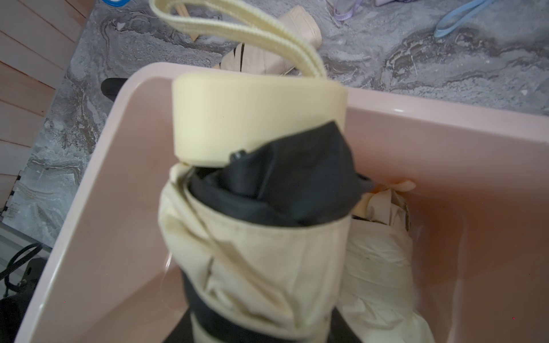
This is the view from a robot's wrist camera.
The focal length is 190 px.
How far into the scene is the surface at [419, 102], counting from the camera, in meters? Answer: 0.107 m
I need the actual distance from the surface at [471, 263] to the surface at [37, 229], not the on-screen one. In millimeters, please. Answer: 583 mm
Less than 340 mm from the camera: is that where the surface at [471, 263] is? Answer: Yes
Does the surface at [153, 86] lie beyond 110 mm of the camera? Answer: Yes
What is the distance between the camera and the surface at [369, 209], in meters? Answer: 0.170 m
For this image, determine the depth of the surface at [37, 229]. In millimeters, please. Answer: 331 mm
